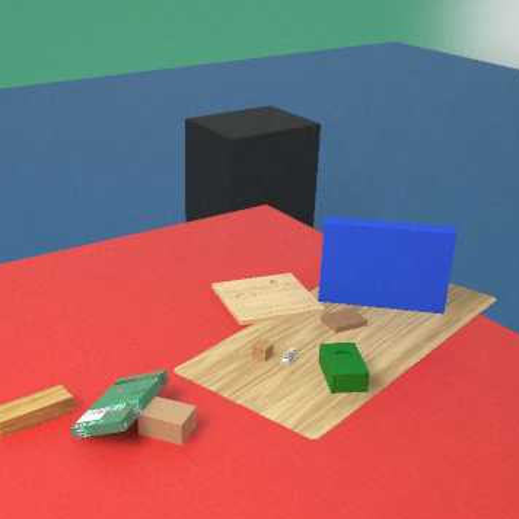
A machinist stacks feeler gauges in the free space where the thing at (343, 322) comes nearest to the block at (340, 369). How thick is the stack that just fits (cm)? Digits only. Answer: 8.3
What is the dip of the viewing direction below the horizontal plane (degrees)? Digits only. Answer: 24
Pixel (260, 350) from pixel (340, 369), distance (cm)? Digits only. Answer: 13.2
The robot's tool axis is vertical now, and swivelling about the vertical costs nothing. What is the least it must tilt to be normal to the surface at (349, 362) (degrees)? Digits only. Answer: 5
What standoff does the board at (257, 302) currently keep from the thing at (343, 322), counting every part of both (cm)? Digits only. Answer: 2.3
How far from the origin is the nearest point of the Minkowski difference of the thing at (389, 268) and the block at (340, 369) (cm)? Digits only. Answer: 18.3
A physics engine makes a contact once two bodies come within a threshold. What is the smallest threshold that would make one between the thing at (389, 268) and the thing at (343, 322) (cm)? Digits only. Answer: 3.4
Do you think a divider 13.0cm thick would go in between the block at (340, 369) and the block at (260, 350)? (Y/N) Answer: N
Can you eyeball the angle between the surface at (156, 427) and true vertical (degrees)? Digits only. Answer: 1
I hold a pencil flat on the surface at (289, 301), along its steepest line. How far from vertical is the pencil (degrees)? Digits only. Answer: 90
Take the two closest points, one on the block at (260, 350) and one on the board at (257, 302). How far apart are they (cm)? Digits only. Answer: 8.7
